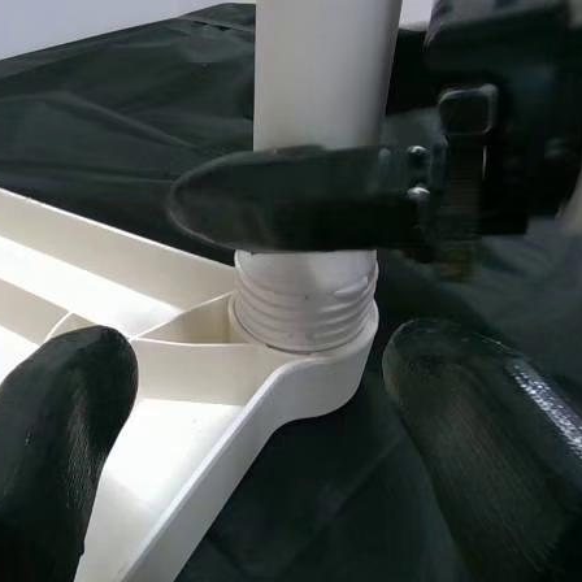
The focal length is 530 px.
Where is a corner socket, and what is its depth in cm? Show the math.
Position in the image: (302, 312)
Edges: (229, 303), (374, 303)
Size in pixels = 374 - 229 = 145 px
Physical size ≈ 5.1 cm
Distance = focal length × physical size / size in pixels = 530 × 5.1 / 145 = 18.6 cm
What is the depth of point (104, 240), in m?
0.250
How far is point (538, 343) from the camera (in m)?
0.217
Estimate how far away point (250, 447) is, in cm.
17.0
